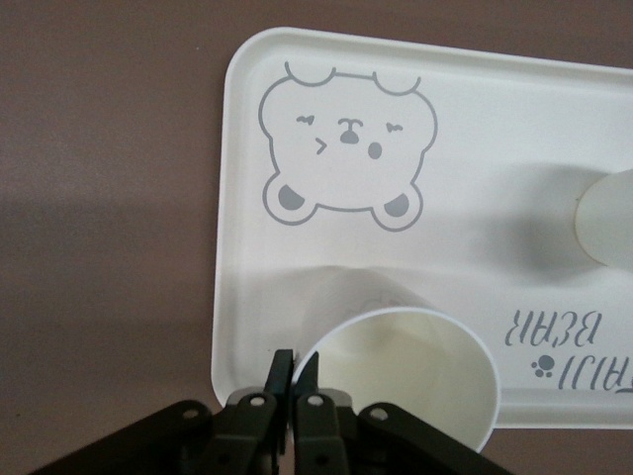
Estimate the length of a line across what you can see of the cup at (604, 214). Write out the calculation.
Real size: about 5.1 cm
Edges: (604, 177), (604, 263)
Size in the image = 263 - 177 = 86 px
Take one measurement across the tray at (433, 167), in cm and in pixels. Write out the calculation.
Real size: about 21.8 cm
Edges: (218, 218), (574, 236)
Size in the image = sqrt((574 - 218)^2 + (236 - 218)^2) = 356 px
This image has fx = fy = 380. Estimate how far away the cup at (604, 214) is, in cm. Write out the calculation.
Distance from the camera = focal length * real size / size in the image = 380 * 5.1 / 86 = 22.5 cm
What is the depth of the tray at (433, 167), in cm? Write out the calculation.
Distance from the camera = focal length * real size / size in the image = 380 * 21.8 / 356 = 23.3 cm
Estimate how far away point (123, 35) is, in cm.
20.6
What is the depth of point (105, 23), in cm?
20.4
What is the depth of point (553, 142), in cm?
23.3
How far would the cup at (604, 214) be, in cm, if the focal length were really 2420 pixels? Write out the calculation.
Distance from the camera = focal length * real size / size in the image = 2420 * 5.1 / 86 = 143.5 cm
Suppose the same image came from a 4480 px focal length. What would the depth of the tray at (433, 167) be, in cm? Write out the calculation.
Distance from the camera = focal length * real size / size in the image = 4480 * 21.8 / 356 = 274.3 cm
